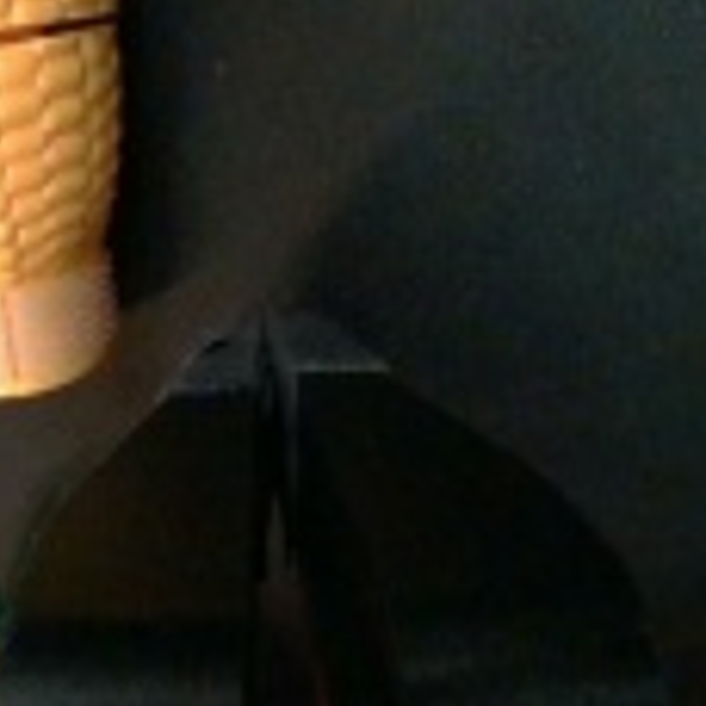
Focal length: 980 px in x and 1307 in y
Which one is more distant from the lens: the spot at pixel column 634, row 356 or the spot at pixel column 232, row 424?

The spot at pixel column 634, row 356, it's more distant.

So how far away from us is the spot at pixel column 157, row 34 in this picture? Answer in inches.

5.9 inches.

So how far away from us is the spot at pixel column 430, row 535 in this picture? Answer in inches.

Around 3.4 inches.

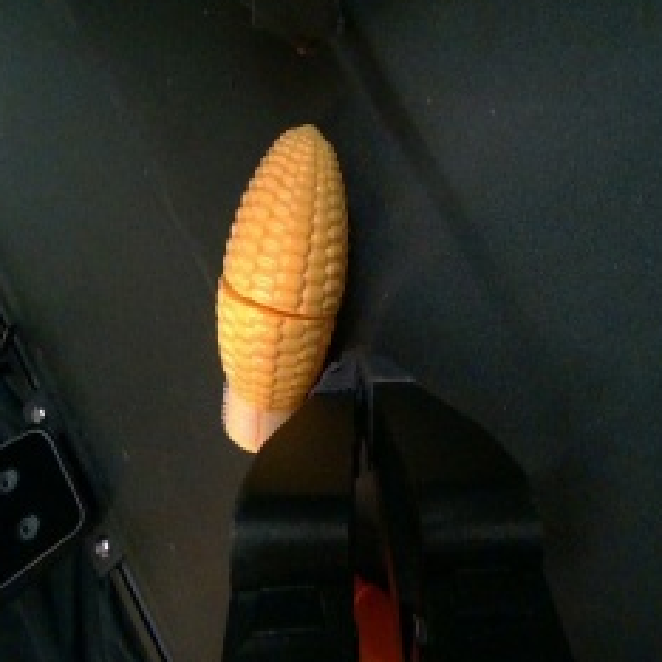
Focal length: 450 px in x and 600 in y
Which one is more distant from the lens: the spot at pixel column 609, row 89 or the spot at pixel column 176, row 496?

The spot at pixel column 176, row 496, it's more distant.

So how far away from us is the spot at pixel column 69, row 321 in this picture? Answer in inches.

8.1 inches.

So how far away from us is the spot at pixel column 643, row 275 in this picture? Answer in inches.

Around 4.6 inches.

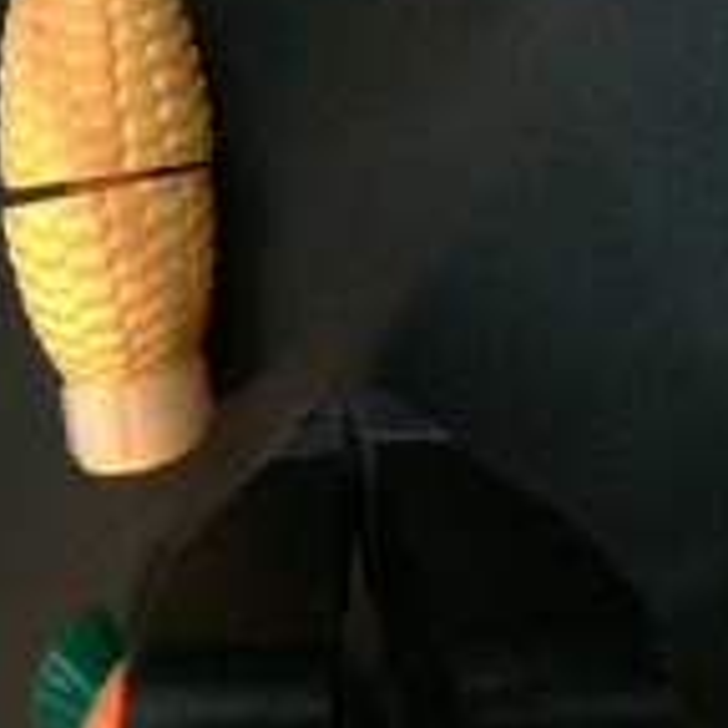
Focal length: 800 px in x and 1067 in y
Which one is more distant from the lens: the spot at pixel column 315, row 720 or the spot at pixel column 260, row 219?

The spot at pixel column 260, row 219, it's more distant.

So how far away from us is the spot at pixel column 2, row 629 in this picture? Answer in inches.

7.5 inches.

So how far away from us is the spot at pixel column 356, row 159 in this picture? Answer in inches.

Around 5.7 inches.

